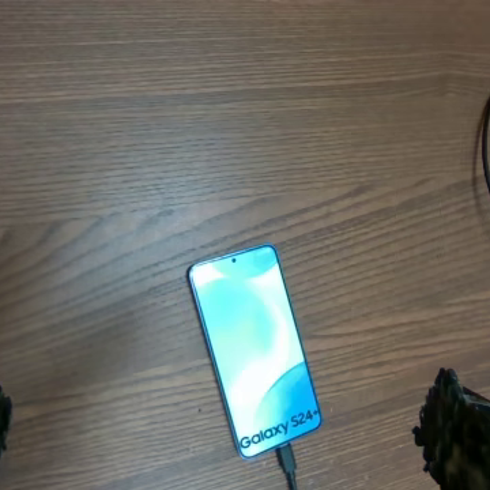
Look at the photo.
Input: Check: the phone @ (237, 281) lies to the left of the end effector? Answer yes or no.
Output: No.
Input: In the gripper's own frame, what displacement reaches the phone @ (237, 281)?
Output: Right by 0.5in; down by 4.2in; forward by 9.2in.
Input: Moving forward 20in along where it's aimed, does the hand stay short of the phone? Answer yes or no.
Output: No.
